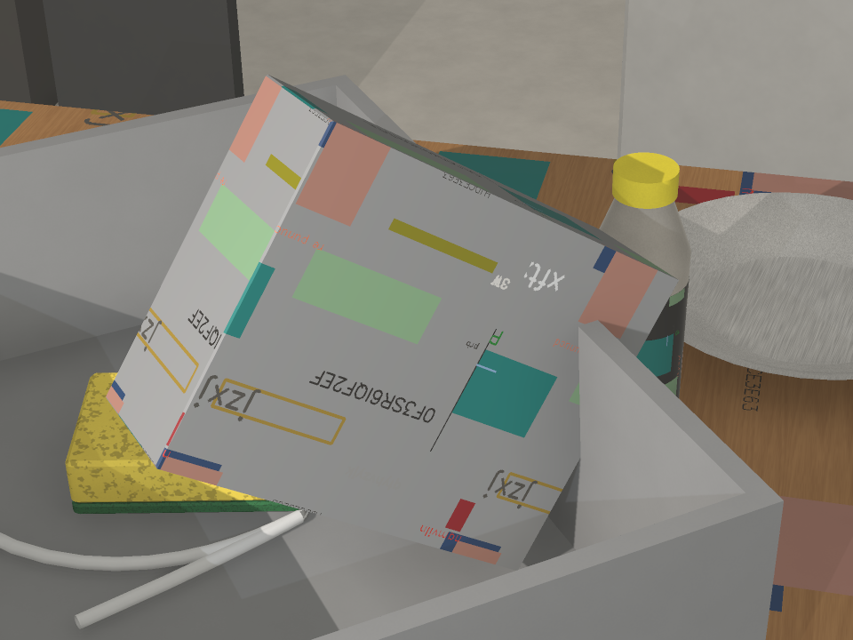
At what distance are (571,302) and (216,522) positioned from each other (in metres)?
0.20

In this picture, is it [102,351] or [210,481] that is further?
[102,351]

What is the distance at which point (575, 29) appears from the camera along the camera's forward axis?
9.384ft

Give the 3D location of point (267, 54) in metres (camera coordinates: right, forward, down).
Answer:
(-0.267, 2.794, -0.446)

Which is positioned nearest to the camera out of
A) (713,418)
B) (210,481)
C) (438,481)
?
(210,481)

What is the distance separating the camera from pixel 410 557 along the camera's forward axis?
0.74 m

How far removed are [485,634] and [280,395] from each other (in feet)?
0.43

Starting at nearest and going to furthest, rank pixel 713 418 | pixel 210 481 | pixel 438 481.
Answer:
pixel 210 481 < pixel 438 481 < pixel 713 418

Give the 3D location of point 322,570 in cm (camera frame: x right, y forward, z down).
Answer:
(-4.6, 73.7, 11.1)

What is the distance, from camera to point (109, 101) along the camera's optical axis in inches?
88.27

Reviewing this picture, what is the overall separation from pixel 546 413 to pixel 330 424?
3.98 inches

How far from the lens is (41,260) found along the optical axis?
85.9 cm

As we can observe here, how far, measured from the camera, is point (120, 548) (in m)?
0.75

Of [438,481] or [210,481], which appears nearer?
[210,481]

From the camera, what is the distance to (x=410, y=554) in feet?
2.44

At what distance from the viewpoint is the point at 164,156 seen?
0.86m

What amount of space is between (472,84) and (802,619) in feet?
6.70

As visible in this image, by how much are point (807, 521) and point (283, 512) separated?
0.793 feet

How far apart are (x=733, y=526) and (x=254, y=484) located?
0.18m

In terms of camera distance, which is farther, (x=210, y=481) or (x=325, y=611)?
(x=325, y=611)

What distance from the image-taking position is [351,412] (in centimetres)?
64.9

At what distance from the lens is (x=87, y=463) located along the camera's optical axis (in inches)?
29.77

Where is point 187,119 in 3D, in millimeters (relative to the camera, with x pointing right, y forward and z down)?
(-123, 856, -103)
